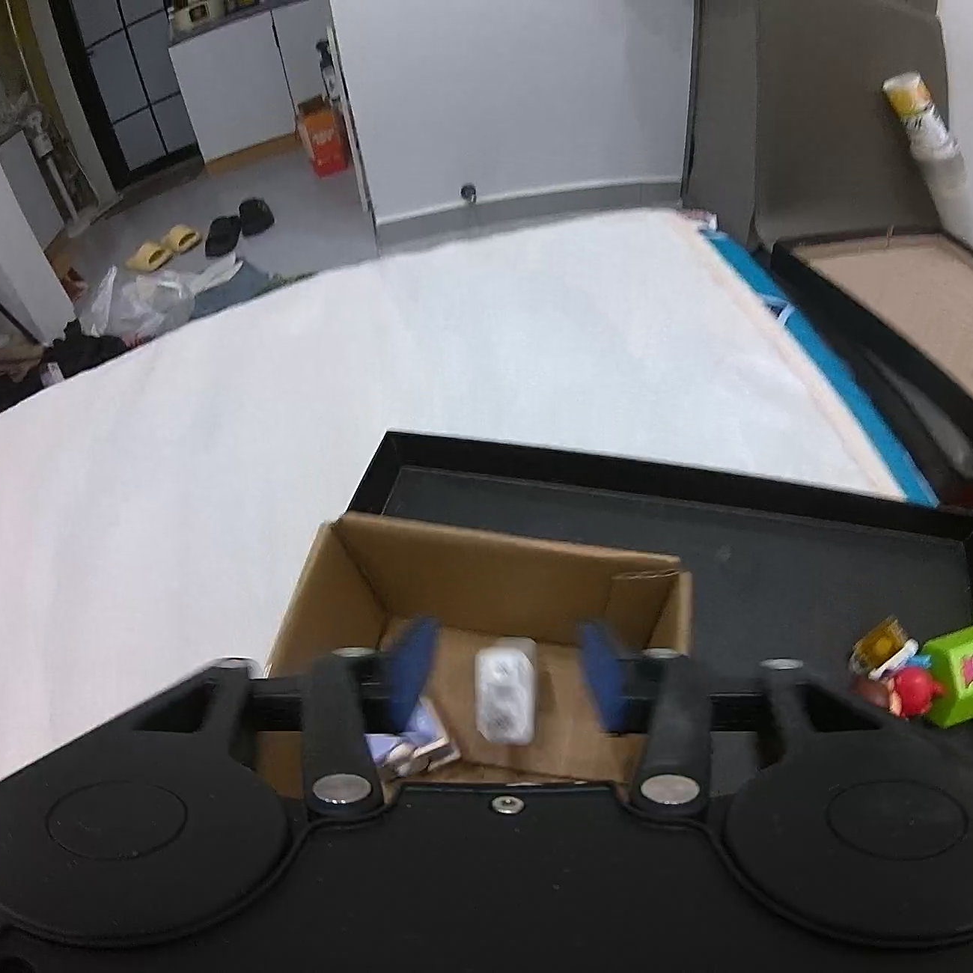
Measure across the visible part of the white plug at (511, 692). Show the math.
Actual span ~ 2.8 cm
Endpoints: (474, 692), (537, 692)
Span in the image = 537 - 474 = 63 px
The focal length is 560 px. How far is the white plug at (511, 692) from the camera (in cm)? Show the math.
Depth = focal length * actual span / span in the image = 560 * 2.8 / 63 = 24.9 cm
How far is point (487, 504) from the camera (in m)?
0.356
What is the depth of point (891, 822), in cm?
4.2
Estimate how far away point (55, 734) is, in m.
0.271
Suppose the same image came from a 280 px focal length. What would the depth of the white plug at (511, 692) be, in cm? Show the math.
Depth = focal length * actual span / span in the image = 280 * 2.8 / 63 = 12.4 cm
